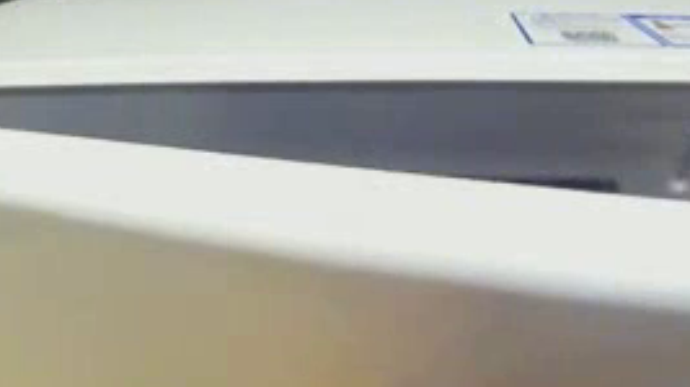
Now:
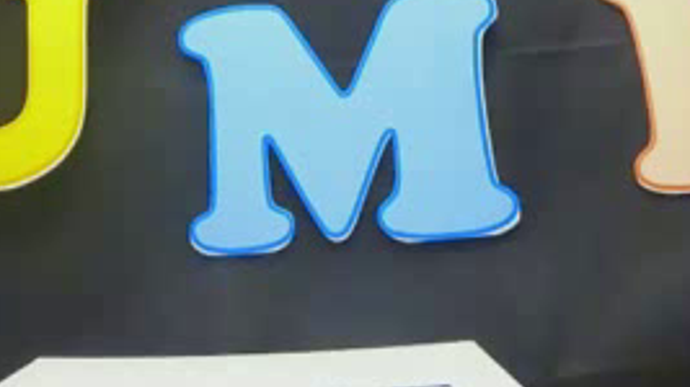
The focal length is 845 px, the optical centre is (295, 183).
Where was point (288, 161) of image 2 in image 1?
out of view
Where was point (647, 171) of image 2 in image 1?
out of view
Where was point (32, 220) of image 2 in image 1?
out of view
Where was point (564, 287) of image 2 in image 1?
out of view
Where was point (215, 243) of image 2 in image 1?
out of view
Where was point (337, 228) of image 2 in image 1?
out of view
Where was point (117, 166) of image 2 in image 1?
out of view
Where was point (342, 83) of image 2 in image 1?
out of view
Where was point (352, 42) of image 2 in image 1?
out of view
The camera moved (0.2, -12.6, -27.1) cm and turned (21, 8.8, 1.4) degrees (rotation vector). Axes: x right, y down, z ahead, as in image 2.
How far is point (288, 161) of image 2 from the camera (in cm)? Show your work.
Match in image 1: out of view, so can't triangulate
Depth ≈ 87.6 cm
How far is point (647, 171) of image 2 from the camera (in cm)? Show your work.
Match in image 1: out of view, so can't triangulate
Depth ≈ 80.6 cm
